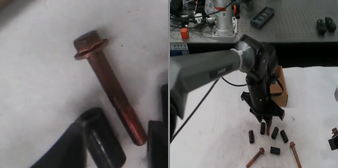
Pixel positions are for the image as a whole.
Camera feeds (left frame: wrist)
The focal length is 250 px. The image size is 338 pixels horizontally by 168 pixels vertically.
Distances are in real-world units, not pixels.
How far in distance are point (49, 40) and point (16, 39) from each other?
0.055ft

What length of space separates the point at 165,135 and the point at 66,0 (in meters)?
0.084

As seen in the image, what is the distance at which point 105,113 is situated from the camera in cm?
14.8

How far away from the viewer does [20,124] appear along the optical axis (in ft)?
0.477

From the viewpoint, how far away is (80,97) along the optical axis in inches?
5.68

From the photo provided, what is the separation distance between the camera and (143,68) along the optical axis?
5.61 inches

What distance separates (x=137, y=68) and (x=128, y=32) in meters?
0.022

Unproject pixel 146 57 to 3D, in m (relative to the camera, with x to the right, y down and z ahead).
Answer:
(0.036, -0.016, 0.141)

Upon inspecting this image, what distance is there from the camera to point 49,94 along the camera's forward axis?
0.468ft

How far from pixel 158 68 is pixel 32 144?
85mm

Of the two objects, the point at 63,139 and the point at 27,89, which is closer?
the point at 63,139

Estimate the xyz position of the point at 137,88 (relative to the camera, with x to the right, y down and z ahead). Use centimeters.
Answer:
(3.1, 0.3, 14.5)

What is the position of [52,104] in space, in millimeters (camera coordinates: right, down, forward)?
(-17, 12, 144)

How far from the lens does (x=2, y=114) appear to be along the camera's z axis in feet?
0.471

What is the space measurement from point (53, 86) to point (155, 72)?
6.0 cm

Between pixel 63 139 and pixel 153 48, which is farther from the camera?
pixel 153 48

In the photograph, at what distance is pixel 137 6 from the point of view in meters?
0.134

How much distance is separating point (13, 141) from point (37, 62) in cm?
4.6

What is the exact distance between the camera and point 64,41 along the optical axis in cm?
13.6

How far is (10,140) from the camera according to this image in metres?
0.147
